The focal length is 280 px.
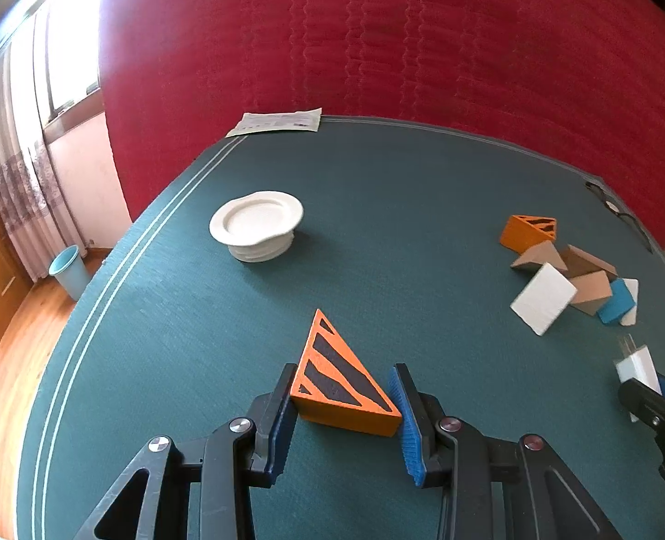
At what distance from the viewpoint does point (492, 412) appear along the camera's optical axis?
0.11 m

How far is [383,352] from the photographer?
14.2cm

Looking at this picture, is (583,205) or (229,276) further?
(583,205)

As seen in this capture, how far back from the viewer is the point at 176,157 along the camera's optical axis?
1.846 ft

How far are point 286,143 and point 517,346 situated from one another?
353 millimetres

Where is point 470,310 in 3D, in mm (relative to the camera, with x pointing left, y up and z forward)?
(-85, -24, 161)

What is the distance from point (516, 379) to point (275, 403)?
5.09 inches

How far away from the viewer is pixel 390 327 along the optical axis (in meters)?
0.15

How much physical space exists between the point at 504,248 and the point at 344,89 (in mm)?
411

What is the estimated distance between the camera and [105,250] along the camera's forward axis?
130.8 cm

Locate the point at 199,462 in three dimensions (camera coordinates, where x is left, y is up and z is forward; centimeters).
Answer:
(3.8, -5.2, 5.9)

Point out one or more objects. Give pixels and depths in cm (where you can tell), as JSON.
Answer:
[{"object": "paper sheet", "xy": [275, 122], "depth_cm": 41.3}, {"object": "blue bin", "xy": [68, 271]}, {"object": "charger", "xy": [638, 365]}]

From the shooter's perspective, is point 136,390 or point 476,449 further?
point 136,390

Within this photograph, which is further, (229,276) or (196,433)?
(229,276)

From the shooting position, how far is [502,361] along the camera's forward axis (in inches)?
5.29

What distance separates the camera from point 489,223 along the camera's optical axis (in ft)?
0.76

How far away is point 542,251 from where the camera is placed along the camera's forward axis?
0.16 meters

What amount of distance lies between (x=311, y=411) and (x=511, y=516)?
76mm
